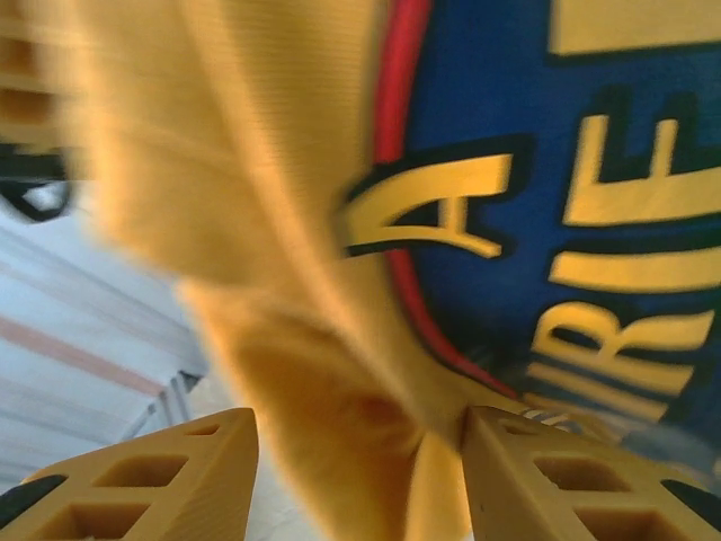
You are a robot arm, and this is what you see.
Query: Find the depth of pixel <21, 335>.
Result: About 61.1 cm
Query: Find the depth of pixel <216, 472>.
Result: About 7.1 cm
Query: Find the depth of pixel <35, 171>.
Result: About 8.3 cm
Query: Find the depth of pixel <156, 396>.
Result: About 75.7 cm
